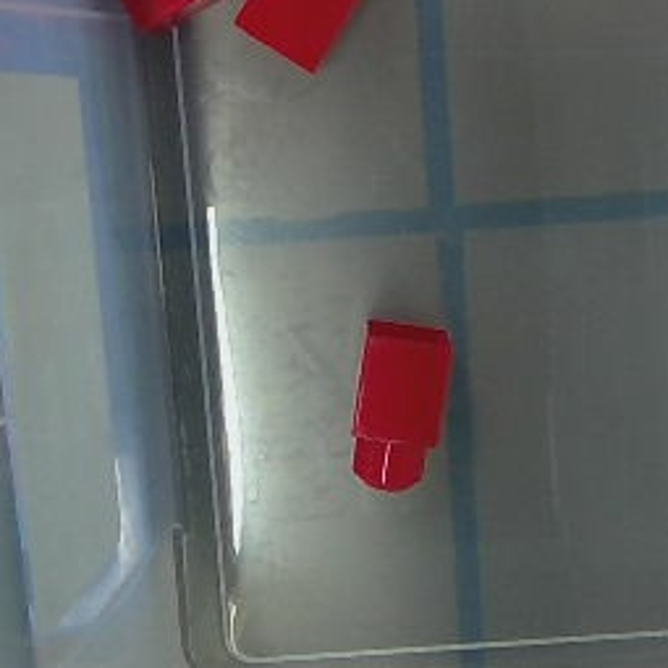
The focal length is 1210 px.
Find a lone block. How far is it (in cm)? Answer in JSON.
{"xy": [399, 407], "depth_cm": 41.7}
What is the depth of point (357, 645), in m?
0.473
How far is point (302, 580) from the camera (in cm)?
46.9
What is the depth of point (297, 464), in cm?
46.2
